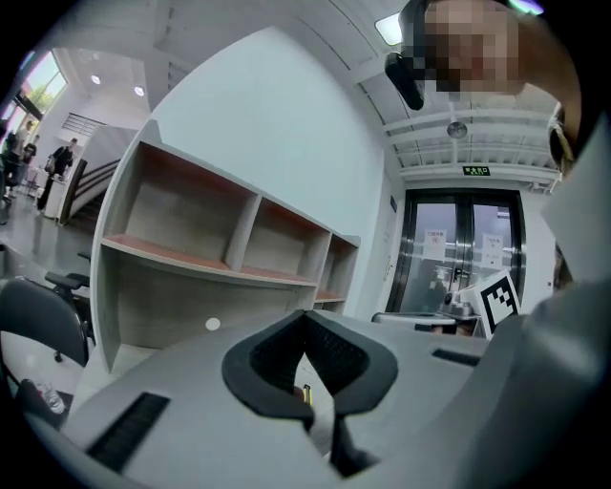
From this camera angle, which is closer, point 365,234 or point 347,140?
point 347,140

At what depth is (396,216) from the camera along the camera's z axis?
179.7 centimetres

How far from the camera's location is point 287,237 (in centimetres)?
58.5

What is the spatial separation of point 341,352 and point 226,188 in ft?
1.416

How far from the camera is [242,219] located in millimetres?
385

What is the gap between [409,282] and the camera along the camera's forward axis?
1.865m

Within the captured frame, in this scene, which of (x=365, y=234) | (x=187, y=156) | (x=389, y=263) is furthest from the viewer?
(x=389, y=263)

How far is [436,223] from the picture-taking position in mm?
1776

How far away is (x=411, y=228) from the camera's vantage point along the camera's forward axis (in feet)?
6.581

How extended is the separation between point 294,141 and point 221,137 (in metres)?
0.307

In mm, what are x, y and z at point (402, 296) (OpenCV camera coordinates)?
(1481, 818, 1860)

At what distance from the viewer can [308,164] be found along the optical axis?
0.619 metres

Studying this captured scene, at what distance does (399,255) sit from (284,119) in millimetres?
2281

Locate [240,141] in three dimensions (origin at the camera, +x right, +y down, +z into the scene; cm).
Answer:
(-21.9, -34.3, 40.6)

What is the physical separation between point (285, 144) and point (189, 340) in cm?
81.6

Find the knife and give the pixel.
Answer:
(306, 393)

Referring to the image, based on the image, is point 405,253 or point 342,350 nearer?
point 342,350

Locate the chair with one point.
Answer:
(37, 326)

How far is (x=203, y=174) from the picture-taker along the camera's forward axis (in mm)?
287
